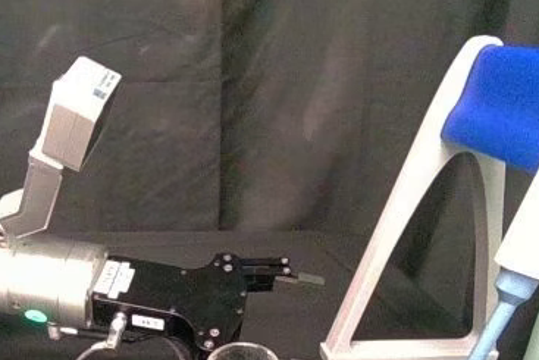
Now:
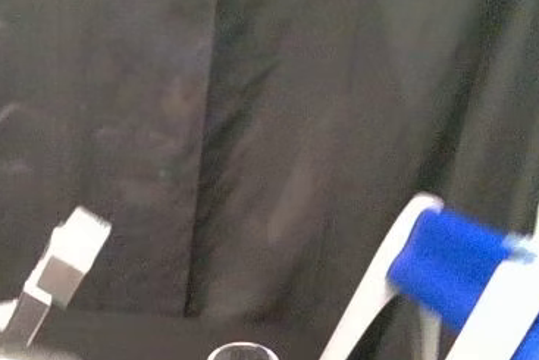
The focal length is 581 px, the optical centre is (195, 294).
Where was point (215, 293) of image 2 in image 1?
[249, 201]
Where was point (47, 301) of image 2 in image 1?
[58, 170]
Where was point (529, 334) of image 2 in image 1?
out of view
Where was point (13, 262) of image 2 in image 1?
hidden
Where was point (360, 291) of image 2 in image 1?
[410, 160]
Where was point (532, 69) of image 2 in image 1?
out of view
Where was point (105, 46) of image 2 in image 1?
out of view
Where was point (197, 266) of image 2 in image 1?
[228, 173]
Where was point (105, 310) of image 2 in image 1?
[135, 229]
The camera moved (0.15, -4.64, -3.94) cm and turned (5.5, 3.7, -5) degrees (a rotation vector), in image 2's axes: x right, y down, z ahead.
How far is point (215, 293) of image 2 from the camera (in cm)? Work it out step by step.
Match in image 1: (249, 201)
Lens distortion: small
Without the rotation = (249, 201) rotated by (-5.5, -3.7, 5) degrees = (216, 261)
Disparity in y = 261 - 293 = -32 px
Pixels from centre = 261 - 294 = -33 px
Depth = (focal length × move down - pixels from centre × move ahead) / disparity = (581 × (-4.64) - (-33) × (-3.94)) / (-32) = (-2695.84 - 130.02) / (-32) = -2825.86 / (-32) = 88.3 cm
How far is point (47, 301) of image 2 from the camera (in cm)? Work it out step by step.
Match in image 1: (58, 170)
Lens distortion: small
Without the rotation = (58, 170) rotated by (-5.5, -3.7, 5) degrees = (29, 213)
Disparity in y = 213 - 301 = -88 px
Pixels from centre = 213 - 294 = -81 px
Depth = (focal length × move down - pixels from centre × move ahead) / disparity = (581 × (-4.64) - (-81) × (-3.94)) / (-88) = (-2695.84 - 319.14) / (-88) = -3014.98 / (-88) = 34.3 cm
